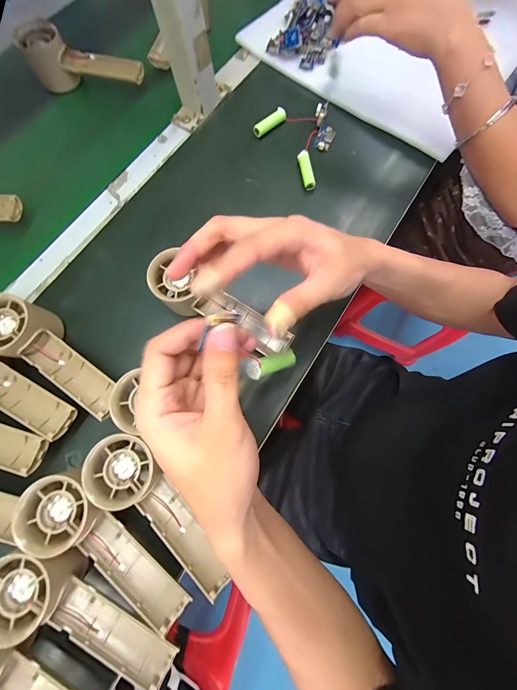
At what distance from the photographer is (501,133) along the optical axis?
274 millimetres

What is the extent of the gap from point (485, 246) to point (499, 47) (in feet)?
1.463

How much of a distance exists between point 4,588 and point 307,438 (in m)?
0.355

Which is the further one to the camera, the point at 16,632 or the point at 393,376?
the point at 393,376

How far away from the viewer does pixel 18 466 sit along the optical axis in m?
0.273

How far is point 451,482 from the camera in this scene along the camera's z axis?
257mm

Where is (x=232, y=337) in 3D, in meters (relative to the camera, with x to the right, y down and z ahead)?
(-0.014, -0.006, 0.156)

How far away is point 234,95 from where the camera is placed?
387 millimetres

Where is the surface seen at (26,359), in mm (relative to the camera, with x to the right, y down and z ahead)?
(-225, 11, 287)

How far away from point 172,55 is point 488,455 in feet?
1.753

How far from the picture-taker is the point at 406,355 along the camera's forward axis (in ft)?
3.181

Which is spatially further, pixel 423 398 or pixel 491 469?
pixel 423 398

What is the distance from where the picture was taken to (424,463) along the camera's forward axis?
0.294m

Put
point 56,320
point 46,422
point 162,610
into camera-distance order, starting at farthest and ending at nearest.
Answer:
1. point 56,320
2. point 46,422
3. point 162,610

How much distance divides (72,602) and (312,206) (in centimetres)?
54.1

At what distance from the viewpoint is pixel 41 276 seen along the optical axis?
13.21 inches

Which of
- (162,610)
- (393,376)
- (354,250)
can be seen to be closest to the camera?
(354,250)

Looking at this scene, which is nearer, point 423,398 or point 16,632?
point 16,632

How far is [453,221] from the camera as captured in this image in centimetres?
50.2

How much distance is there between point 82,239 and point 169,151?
16.7cm

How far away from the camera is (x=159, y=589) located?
10.18 inches

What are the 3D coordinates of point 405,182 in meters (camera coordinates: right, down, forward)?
(0.219, -0.242, 0.389)

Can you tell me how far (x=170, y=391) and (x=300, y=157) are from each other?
1.133 ft
